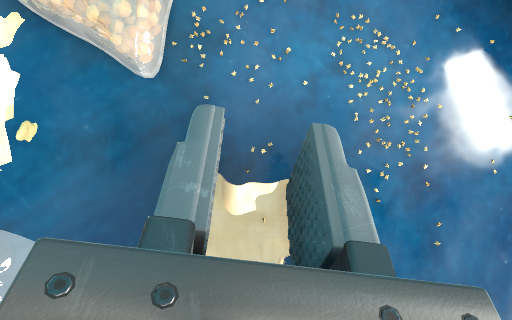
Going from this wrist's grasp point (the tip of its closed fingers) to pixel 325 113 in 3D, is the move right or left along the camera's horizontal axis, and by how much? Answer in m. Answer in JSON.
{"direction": "right", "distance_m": 0.033}

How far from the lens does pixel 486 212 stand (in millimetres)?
170

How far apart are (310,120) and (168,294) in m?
0.12

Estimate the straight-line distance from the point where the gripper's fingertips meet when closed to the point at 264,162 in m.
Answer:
0.03

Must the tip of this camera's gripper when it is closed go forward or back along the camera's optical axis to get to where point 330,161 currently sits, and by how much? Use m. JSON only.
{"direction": "back", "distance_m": 0.026}

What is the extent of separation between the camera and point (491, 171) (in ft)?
0.57

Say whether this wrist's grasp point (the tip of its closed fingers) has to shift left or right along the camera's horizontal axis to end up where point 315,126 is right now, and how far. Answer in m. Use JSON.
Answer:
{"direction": "right", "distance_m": 0.020}

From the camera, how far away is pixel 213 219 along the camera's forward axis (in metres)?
0.15

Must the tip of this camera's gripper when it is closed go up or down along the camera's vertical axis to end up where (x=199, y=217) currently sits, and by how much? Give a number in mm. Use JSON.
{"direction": "down", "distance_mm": 17}

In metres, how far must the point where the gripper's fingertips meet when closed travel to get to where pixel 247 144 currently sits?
0.03

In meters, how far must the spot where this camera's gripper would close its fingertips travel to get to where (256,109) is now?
0.04

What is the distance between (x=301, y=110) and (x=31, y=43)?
12.7 centimetres

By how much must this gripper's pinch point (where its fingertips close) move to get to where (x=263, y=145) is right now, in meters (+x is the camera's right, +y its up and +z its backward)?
(0.003, 0.004, -0.027)

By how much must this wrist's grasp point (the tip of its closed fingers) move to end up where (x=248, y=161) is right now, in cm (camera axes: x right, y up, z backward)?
(-0.5, -0.4, -2.5)

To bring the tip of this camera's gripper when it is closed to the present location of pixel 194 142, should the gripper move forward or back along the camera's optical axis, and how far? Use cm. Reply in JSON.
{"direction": "back", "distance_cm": 3.2}

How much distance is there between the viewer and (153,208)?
14.8 centimetres

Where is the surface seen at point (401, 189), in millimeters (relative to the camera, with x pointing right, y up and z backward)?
(73, -15, -165)

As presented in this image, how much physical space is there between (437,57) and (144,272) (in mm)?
179

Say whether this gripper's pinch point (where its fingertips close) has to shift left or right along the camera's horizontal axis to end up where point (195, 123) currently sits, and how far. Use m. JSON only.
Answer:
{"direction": "left", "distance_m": 0.021}

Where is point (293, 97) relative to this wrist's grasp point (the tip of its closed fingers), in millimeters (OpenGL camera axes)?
(17, 28, -31)
